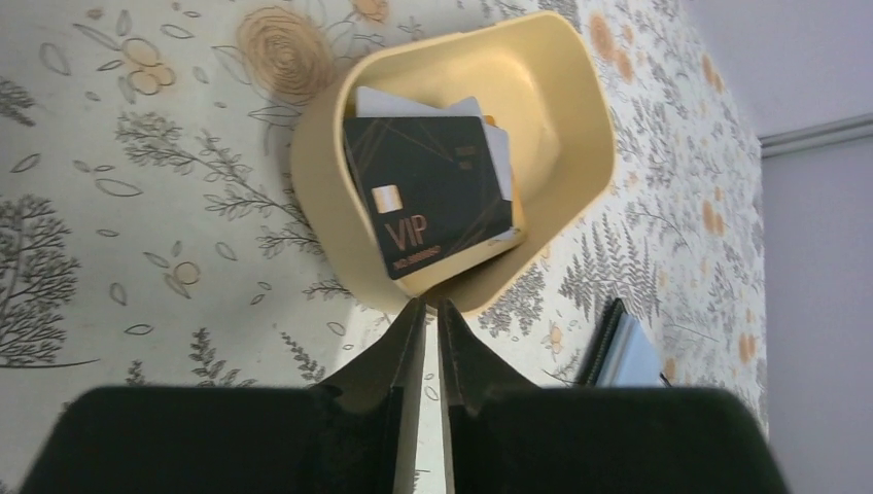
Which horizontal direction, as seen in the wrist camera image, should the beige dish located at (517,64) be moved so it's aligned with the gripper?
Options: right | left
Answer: left
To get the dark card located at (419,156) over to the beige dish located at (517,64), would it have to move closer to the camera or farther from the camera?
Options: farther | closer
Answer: farther
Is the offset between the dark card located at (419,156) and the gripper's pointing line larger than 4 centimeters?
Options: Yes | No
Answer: No
